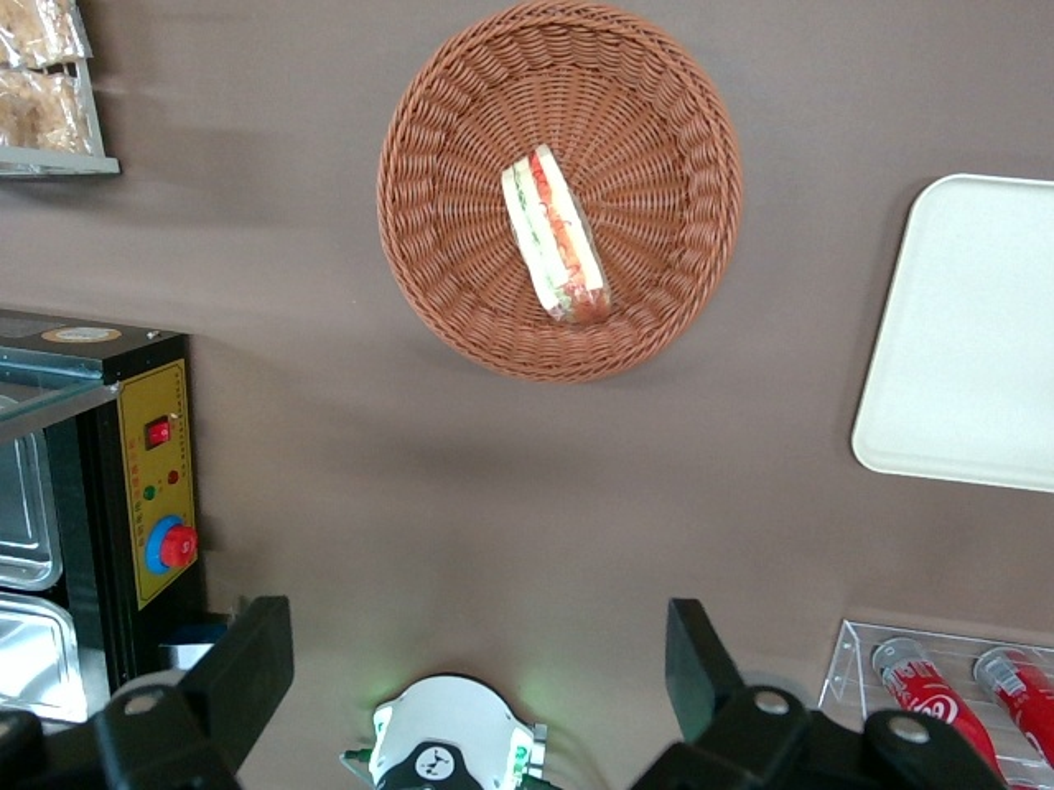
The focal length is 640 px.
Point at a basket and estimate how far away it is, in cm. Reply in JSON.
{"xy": [442, 249], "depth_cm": 57.1}
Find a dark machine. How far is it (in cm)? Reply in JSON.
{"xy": [99, 492], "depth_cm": 54.9}
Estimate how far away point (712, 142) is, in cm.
48.9
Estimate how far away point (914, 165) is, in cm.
52.1
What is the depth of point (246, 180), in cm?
58.5
